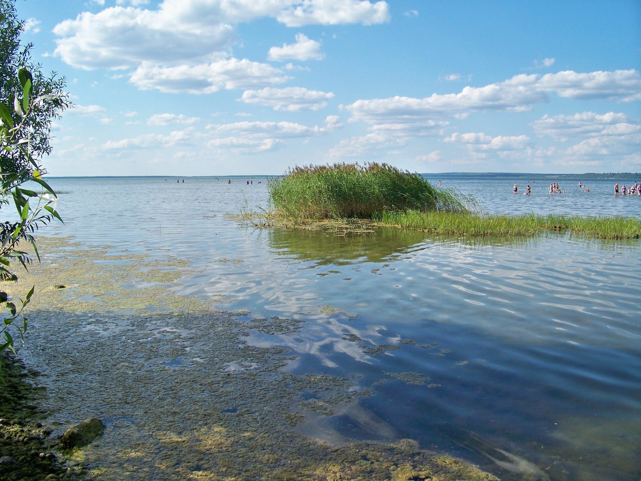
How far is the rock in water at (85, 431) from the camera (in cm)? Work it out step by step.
Endpoints: (62, 444), (103, 424)
True size ≈ 37.6 cm
Size in pixels = √((103 - 62)² + (444 - 424)²) = 46 px
Focal length ≈ 480 px
Distance = focal length · true size / size in pixels = 480 · 37.6 / 46 = 392.3 cm
